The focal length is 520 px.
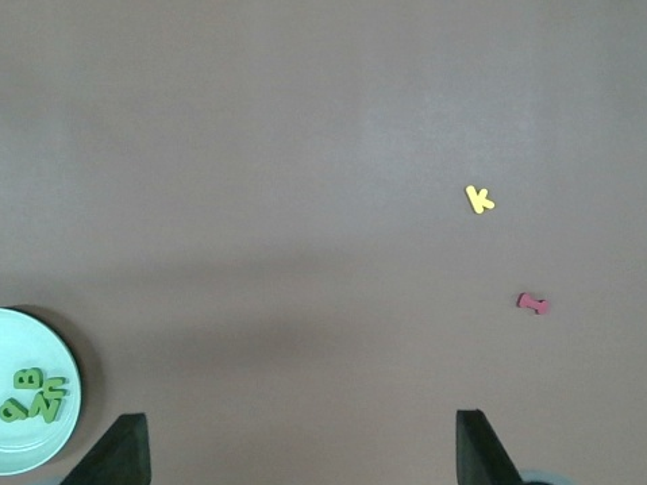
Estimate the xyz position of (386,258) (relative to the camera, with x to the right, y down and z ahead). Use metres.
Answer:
(0.074, 0.018, 0.605)

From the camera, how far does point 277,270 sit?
0.614 meters

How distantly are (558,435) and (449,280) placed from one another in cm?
22.8

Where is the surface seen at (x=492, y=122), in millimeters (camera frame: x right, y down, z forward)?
(192, -137, 584)

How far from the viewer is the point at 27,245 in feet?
2.065

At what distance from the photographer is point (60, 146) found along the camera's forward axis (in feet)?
2.023

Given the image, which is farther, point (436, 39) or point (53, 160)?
point (53, 160)

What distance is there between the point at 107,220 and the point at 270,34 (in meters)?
0.289

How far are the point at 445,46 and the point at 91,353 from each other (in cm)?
55.0

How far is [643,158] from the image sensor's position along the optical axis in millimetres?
578

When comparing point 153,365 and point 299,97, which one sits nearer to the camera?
point 299,97

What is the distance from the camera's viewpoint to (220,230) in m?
0.614

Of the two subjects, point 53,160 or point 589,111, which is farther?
point 53,160

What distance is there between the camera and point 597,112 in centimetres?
57.6

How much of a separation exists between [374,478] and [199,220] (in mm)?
372

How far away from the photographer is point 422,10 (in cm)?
57.8

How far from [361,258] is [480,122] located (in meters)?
0.206

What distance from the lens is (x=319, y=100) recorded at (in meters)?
0.594

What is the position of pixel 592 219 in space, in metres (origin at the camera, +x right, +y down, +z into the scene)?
(0.308, -0.026, 0.587)

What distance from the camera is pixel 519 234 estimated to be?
59.3cm

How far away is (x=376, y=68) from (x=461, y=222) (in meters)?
0.201
